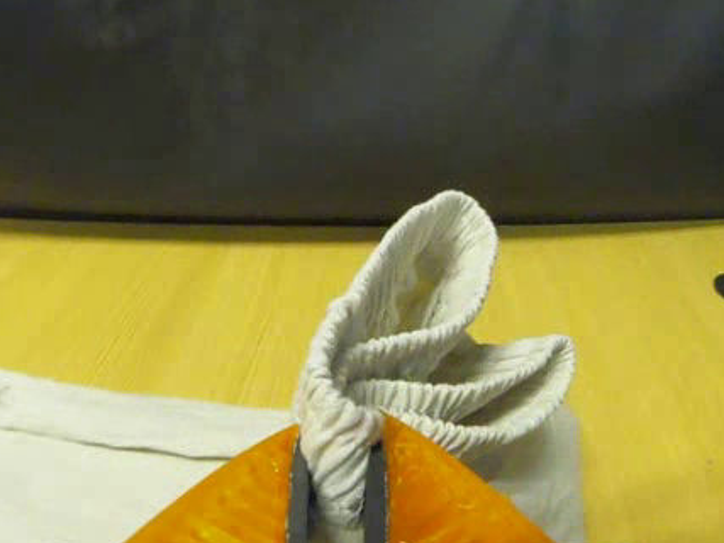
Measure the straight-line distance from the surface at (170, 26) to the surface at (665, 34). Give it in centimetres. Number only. 50.9
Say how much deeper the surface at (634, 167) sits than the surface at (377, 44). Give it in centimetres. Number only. 8.1
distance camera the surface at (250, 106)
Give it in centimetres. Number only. 51.4
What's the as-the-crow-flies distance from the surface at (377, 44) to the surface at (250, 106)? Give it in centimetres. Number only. 14.5
